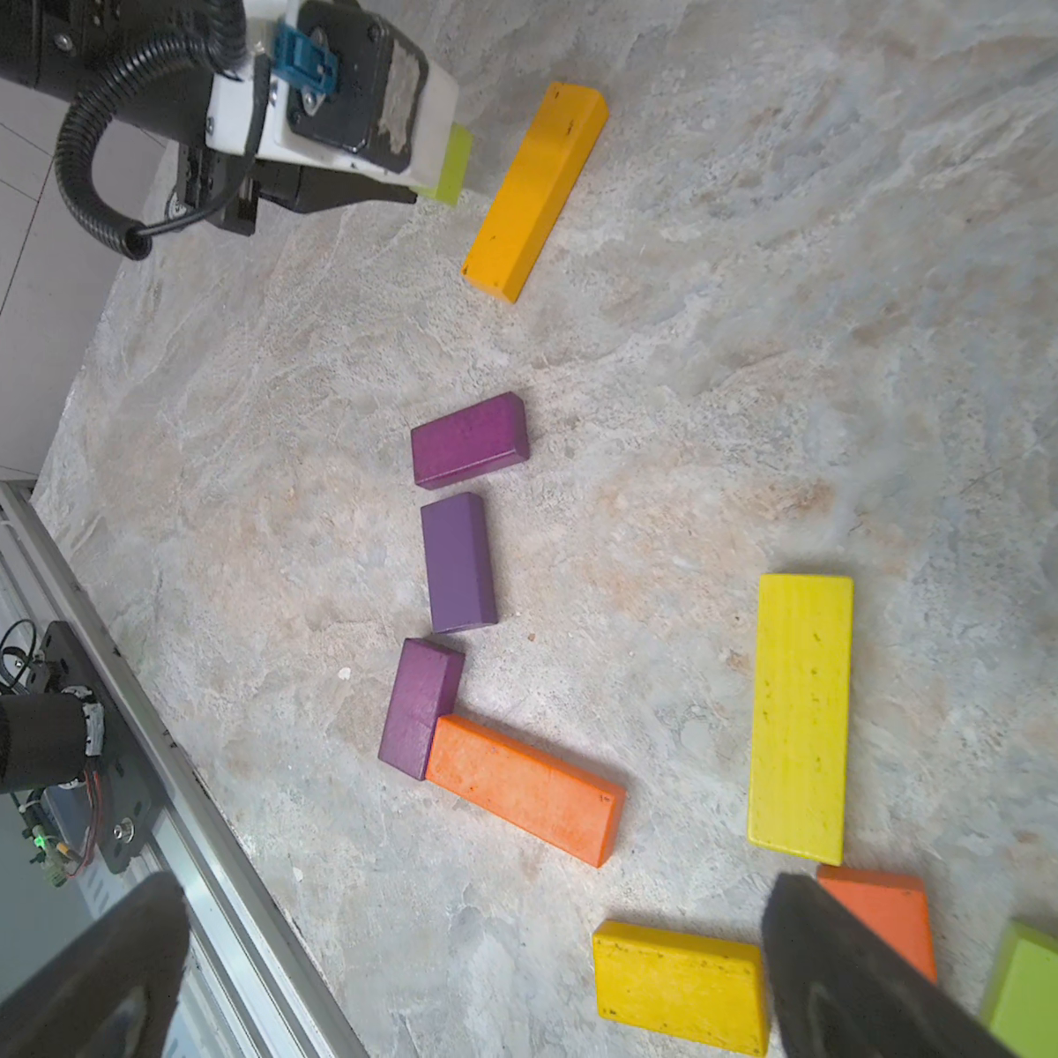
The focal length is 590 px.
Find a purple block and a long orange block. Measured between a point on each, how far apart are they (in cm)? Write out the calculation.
Purple block: pixel (473, 443), depth: about 29.4 cm
Long orange block: pixel (543, 795), depth: about 25.4 cm
Gap across the image: about 15.1 cm
Depth gap = 29.4 - 25.4 = 4.0 cm
Straight-line distance = sqrt(gap across the image^2 + depth gap^2) = sqrt(15.1^2 + 4.0^2) = 15.6 cm
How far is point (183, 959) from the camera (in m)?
0.092
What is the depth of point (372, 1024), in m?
0.307
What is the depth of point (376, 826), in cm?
31.8
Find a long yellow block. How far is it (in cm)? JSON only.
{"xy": [673, 982], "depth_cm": 22.0}
